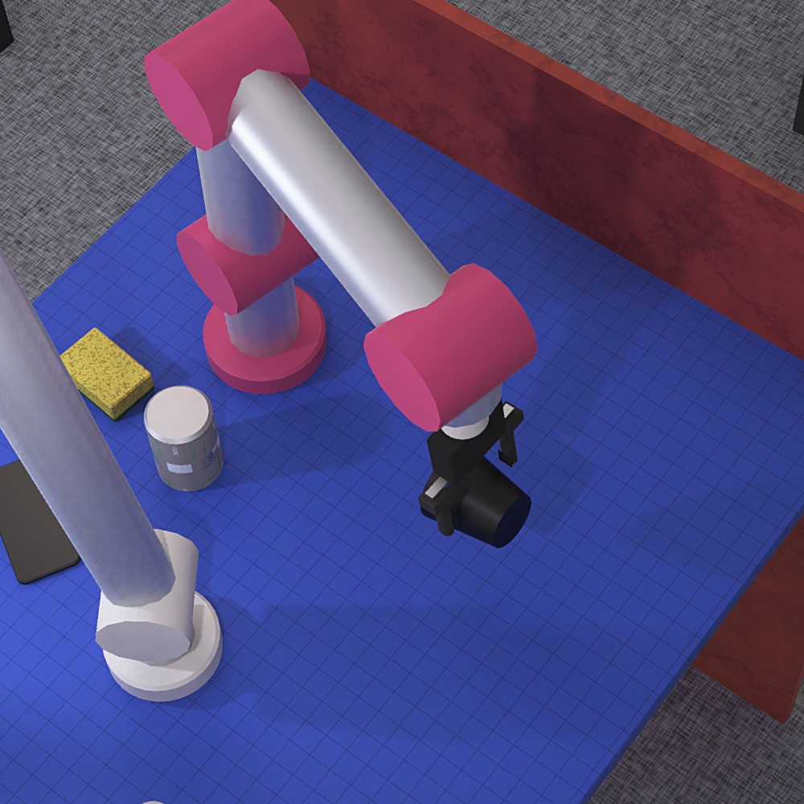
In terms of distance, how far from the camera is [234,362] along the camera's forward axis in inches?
87.14

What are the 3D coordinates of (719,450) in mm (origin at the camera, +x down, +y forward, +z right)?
(54, 2170, 351)

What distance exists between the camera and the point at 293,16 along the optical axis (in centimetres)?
240.1

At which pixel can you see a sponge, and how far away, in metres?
(107, 375), 2.213 metres

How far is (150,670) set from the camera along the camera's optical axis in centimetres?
201.5

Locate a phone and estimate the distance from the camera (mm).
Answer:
(31, 528), 2139 mm

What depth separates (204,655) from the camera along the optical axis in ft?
6.63

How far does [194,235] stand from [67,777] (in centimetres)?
57.3

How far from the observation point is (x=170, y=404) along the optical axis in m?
2.10

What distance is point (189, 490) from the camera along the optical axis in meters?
2.16

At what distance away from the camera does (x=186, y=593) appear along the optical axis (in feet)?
6.35

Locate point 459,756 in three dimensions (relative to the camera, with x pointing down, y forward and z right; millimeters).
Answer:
(360, 1990, 58)

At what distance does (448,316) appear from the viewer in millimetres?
1728

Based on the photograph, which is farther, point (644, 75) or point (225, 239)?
point (644, 75)

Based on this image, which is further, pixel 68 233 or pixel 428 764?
pixel 68 233

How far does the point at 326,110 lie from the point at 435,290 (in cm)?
76.1

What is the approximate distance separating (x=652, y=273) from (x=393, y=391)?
61.3cm

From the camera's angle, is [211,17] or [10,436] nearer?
[10,436]

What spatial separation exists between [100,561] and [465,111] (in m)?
0.78
